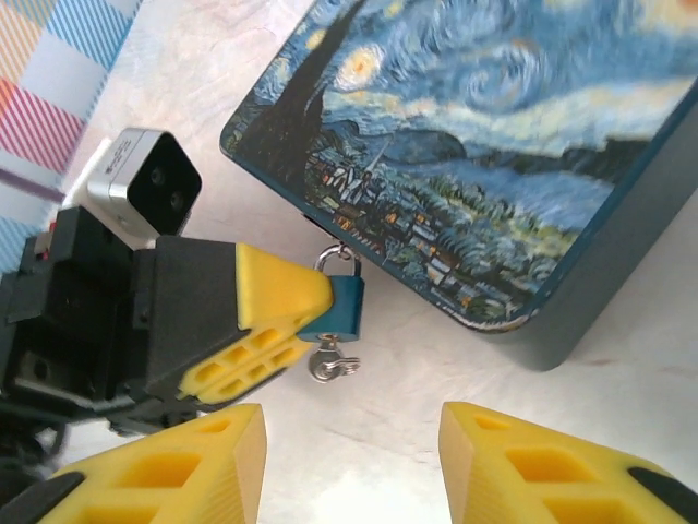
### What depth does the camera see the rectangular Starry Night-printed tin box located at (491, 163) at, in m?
0.125

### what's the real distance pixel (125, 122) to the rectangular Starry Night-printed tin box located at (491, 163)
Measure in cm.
51.3

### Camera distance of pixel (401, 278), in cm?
12.5

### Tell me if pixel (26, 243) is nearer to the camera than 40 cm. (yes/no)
yes

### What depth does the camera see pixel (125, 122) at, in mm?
512

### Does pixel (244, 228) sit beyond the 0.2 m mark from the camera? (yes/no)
yes

